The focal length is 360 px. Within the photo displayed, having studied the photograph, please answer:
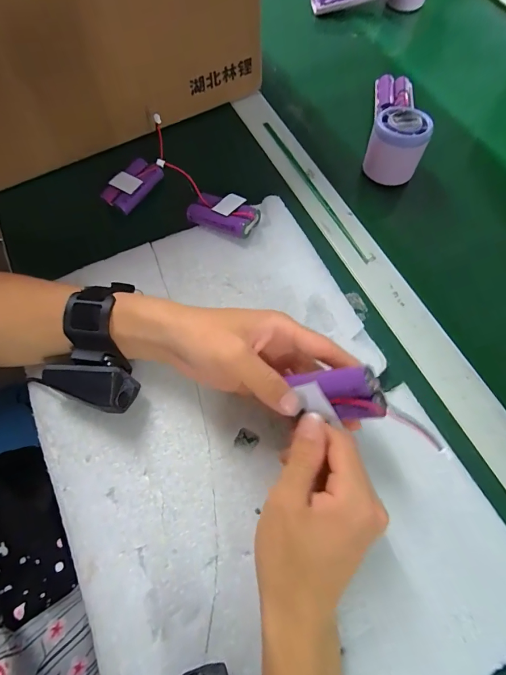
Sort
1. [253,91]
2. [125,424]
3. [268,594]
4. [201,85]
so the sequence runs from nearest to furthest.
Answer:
[268,594], [125,424], [201,85], [253,91]

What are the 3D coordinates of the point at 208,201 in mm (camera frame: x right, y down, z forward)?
(-45, -137, 361)

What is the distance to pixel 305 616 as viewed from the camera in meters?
0.191

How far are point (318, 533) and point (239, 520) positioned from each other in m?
0.085

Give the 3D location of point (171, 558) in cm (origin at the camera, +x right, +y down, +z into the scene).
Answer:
(-5.7, 15.4, 24.9)

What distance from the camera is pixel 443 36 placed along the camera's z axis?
584mm

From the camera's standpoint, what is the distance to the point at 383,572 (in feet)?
0.803

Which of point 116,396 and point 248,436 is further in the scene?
point 248,436

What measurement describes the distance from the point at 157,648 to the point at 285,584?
10.8 centimetres

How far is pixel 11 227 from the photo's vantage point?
1.378 ft

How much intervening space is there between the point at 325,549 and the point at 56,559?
234mm

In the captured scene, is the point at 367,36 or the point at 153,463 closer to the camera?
the point at 153,463

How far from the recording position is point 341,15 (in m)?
0.533

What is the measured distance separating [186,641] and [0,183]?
450mm

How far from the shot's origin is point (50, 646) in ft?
0.862

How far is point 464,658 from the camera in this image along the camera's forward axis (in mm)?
225

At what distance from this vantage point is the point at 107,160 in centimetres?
42.2

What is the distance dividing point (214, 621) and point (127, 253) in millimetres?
309

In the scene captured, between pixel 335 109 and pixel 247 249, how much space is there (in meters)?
0.468

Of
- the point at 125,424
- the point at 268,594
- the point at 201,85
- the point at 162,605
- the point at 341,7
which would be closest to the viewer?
the point at 268,594

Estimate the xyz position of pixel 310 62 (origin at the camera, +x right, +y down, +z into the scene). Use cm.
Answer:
(9.3, -44.9, 58.7)

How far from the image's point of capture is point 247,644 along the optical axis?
234mm

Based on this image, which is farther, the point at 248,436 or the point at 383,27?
the point at 383,27
